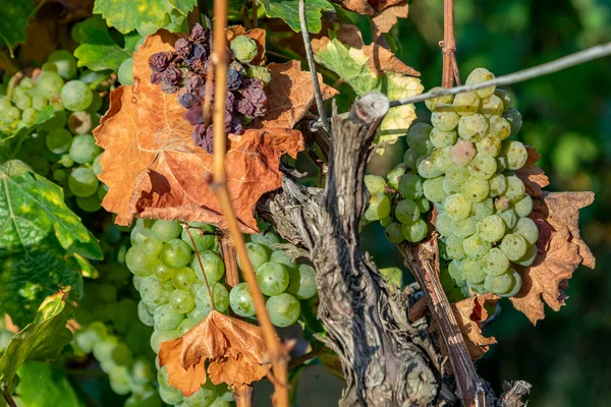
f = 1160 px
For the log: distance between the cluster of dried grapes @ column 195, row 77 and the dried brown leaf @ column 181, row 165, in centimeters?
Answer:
around 4.3 cm
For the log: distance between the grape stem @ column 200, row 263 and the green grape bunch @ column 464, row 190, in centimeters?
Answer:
around 14.1 cm
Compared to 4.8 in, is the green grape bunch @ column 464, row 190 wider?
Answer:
no
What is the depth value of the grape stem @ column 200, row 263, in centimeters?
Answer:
around 59.3 cm
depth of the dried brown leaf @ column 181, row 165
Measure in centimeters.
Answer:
around 56.7 cm
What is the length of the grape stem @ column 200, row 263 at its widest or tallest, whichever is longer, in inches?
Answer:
around 1.8 in
